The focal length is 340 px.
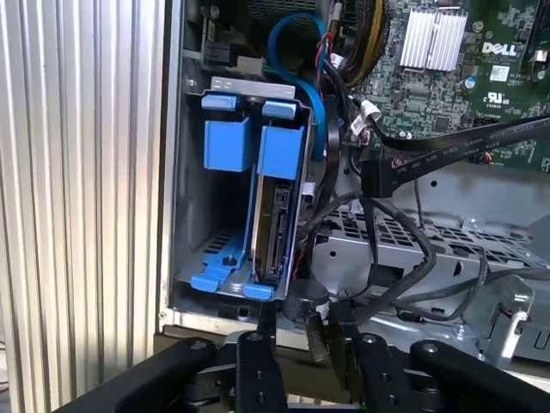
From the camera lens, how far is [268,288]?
0.20 metres

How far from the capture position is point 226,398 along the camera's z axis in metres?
0.10

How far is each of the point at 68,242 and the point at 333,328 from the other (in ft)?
1.22

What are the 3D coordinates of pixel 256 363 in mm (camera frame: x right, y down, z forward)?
(-5, 44, 97)

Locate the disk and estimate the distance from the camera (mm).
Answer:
(277,220), 196 mm

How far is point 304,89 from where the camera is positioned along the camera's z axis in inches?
8.52

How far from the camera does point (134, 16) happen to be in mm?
323

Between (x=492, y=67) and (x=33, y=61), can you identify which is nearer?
(x=492, y=67)

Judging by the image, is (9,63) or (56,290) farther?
(56,290)

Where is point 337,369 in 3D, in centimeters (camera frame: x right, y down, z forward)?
(2.3, 6.0, 12.7)

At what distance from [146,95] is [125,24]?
69 millimetres

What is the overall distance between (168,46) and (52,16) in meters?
0.27

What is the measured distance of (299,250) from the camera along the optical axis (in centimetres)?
25.0

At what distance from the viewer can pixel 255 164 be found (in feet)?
0.67

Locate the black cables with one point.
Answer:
(424, 268)

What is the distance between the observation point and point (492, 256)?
0.818 ft

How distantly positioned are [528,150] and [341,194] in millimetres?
163

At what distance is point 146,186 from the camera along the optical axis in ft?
1.19

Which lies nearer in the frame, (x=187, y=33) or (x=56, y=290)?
(x=187, y=33)
